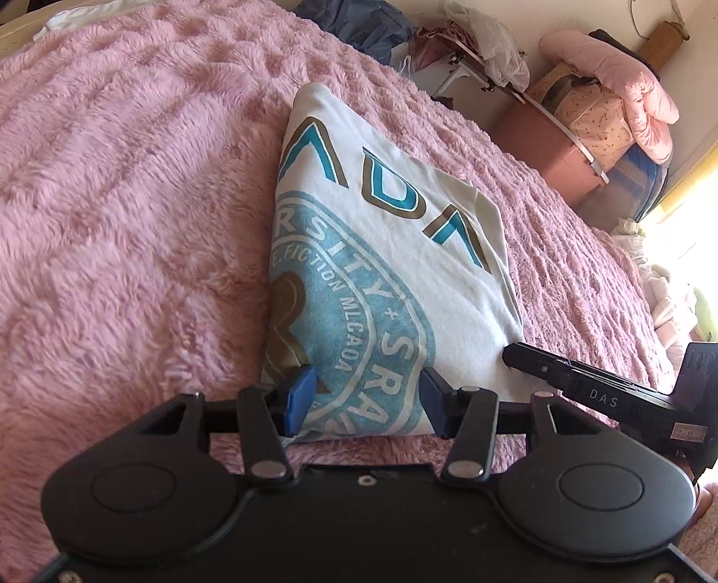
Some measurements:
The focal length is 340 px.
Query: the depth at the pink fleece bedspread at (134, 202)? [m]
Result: about 0.149 m
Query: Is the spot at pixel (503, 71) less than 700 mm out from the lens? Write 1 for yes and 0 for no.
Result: 0
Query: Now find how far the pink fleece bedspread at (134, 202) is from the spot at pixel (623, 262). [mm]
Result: about 1563 mm
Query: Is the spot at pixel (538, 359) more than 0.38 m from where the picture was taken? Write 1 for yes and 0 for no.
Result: 0
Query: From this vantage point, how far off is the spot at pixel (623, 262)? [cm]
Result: about 112.3 cm
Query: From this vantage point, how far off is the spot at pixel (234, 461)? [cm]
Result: about 11.3 cm
